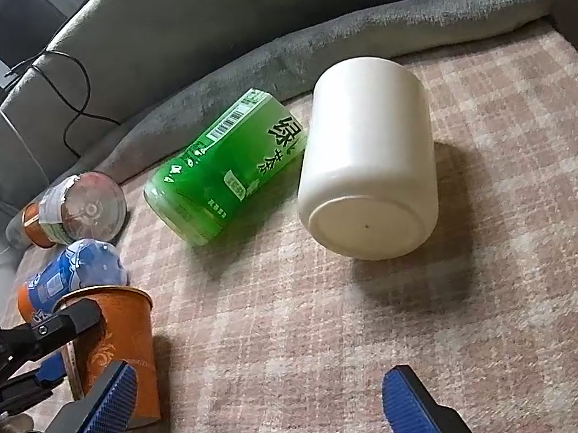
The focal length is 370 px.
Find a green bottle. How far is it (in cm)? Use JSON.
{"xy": [195, 191], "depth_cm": 24.6}
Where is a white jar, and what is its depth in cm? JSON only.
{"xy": [366, 191], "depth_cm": 15.0}
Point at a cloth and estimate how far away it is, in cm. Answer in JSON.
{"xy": [564, 305], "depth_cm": 12.6}
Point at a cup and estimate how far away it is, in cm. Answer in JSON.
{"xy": [125, 308], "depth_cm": 22.5}
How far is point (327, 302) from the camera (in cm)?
20.6
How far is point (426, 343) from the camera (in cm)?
16.1
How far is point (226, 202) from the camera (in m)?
0.258
